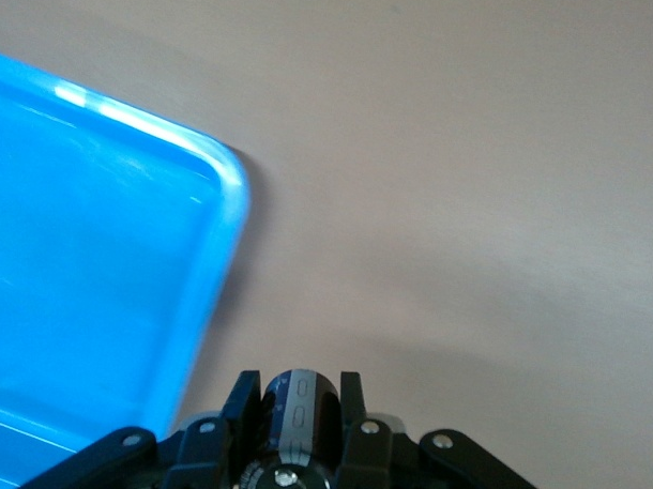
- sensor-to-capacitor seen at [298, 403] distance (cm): 13.3
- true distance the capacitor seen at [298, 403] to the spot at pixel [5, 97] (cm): 27.9
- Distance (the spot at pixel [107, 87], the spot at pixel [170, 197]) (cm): 8.1
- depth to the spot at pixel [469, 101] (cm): 26.4
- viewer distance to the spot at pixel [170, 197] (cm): 27.2
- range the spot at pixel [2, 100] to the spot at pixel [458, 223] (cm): 30.6
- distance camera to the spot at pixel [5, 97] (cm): 26.6
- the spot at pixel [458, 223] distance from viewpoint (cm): 27.1
